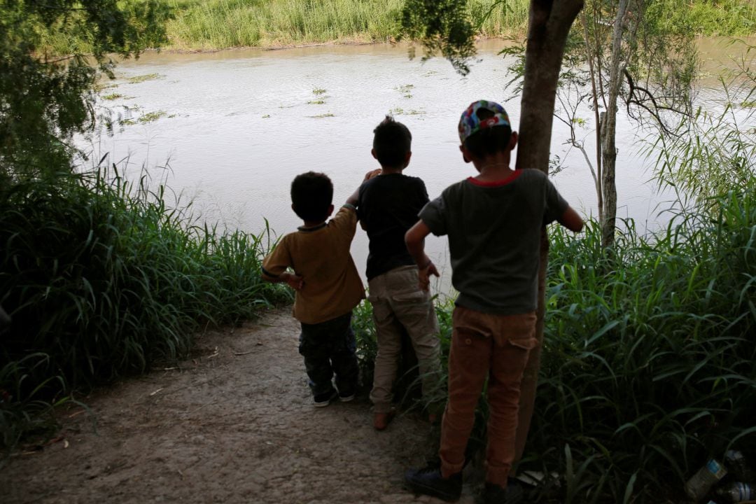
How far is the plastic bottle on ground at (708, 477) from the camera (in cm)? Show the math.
Edge pixels: (721, 463), (688, 497)
Real size ≈ 14.8 cm
Size in pixels = √((721 - 688)² + (497 - 463)²) = 47 px
Focal length ≈ 690 px
Distance = focal length · real size / size in pixels = 690 · 14.8 / 47 = 217.3 cm
